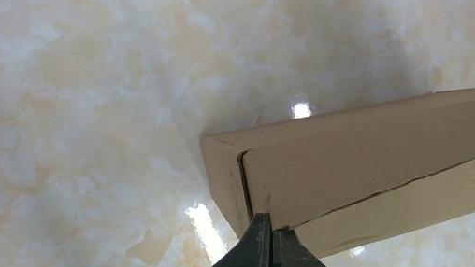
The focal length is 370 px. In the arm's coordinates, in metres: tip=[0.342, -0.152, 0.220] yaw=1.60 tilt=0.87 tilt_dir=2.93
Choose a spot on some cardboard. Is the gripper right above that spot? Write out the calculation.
Cardboard: at (353, 177)
Where the gripper would land: (216, 189)
Offset right in the picture ≈ 0.040 m
Offset up in the picture ≈ 0.018 m
Picture right, in the arm's axes = (cos(yaw), sin(yaw)) = (cos(1.60), sin(1.60)) = (-0.029, 1.000)
Picture up, in the arm's axes = (-sin(yaw), cos(yaw)) = (-1.000, -0.029)
Move = offset right * picture right + offset up * picture up = 0.040 * (-0.029, 1.000) + 0.018 * (-1.000, -0.029) = (-0.019, 0.039) m
New position = tip + move = (0.342, -0.152) + (-0.019, 0.039) = (0.323, -0.113) m
Length of the move = sqrt((-0.019)^2 + 0.039^2) = 0.043 m
Lined up (within 0.02 m)? 0.043 >= 0.02, so no
